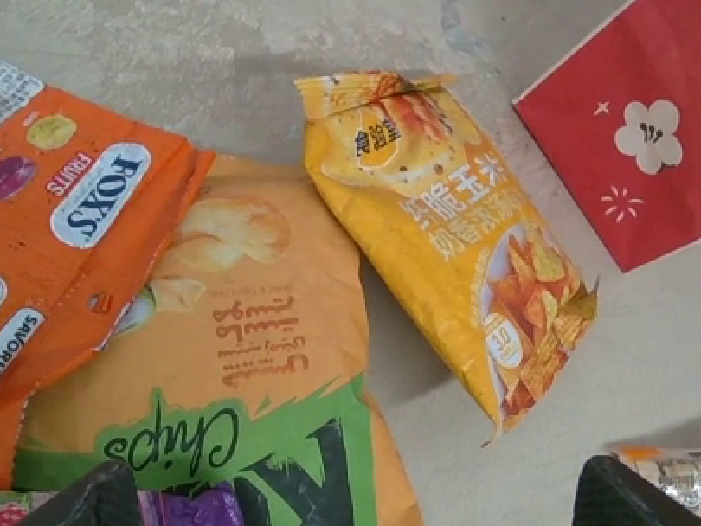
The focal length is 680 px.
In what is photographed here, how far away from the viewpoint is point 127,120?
0.750 feet

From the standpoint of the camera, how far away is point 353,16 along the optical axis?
13.42 inches

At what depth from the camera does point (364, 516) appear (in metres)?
0.205

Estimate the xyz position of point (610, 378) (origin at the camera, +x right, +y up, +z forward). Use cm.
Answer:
(12.4, -5.5, 32.2)

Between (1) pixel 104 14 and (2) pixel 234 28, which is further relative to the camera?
(2) pixel 234 28

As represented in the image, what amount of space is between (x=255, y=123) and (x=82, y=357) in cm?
13.7

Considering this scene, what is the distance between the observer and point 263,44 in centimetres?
30.8

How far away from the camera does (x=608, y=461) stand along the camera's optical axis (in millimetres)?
87

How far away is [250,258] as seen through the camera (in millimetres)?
221

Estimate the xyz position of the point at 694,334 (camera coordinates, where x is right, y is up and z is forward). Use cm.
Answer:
(18.5, -3.9, 36.2)

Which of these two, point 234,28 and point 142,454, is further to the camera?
point 234,28

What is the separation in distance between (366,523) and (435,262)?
9.1 centimetres

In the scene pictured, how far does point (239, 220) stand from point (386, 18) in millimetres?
178

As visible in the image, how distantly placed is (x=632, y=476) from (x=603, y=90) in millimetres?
278

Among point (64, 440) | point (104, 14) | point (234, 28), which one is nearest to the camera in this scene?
point (64, 440)

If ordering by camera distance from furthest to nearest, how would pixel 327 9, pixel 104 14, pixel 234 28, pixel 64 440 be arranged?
pixel 327 9, pixel 234 28, pixel 104 14, pixel 64 440

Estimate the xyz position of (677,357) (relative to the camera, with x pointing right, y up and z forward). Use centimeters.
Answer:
(16.9, -4.9, 34.8)

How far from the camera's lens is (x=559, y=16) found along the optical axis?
1.387 feet

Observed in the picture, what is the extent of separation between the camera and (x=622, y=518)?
0.257 feet

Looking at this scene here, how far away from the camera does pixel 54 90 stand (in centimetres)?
22.5

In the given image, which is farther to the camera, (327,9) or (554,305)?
(327,9)

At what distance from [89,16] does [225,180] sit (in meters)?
0.101

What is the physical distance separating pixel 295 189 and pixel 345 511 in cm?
11.0
